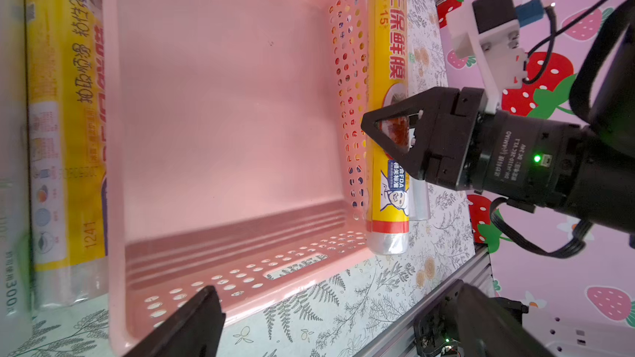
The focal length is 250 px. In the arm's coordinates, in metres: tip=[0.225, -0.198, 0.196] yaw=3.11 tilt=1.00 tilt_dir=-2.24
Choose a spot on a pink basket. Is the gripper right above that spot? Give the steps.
Pink basket: pixel (234, 13)
Going straight down, the gripper lands at: (204, 254)
Gap right in the picture ≈ -0.006 m (measured parallel to the ground, though from here the point appears right of the landing spot)
Gap up in the picture ≈ 0.240 m
Picture right, in the arm's axes = (cos(yaw), sin(yaw)) = (cos(3.11), sin(3.11)) = (-1.000, 0.032)
Picture up, in the arm's axes = (-sin(yaw), cos(yaw)) = (-0.032, -1.000)
Move = gap right × picture right + gap up × picture up = -0.006 × (-1.000, 0.032) + 0.240 × (-0.032, -1.000) = (-0.002, -0.240) m
Target = tip + move = (0.225, -0.198) + (-0.002, -0.240) = (0.223, -0.438) m
Length of the move = √((-0.002)² + (-0.240)²) = 0.240 m
Lined up (within 0.02 m)? 0.240 ≥ 0.02, so no
